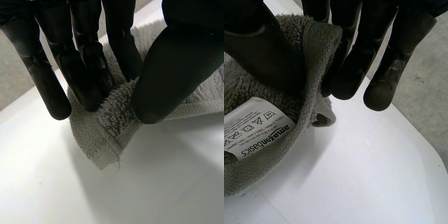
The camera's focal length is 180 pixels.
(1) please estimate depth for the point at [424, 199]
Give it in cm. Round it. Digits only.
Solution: 30
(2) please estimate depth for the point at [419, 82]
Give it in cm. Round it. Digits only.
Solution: 58
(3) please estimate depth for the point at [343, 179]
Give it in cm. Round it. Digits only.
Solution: 19
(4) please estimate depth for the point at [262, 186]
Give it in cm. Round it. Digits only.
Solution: 12
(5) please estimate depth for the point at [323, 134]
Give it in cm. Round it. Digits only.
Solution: 21
